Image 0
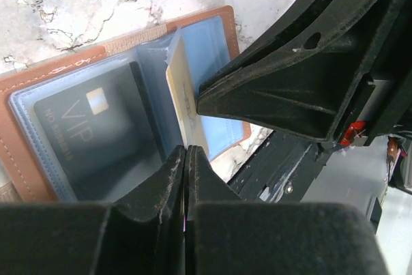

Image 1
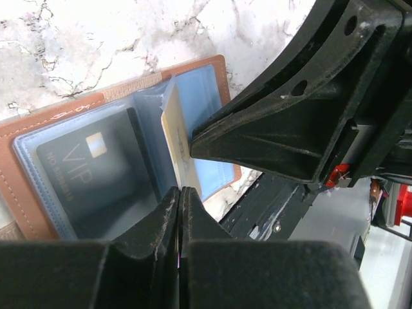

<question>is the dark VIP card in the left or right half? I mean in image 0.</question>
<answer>Left</answer>
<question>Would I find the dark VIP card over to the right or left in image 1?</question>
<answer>Left</answer>
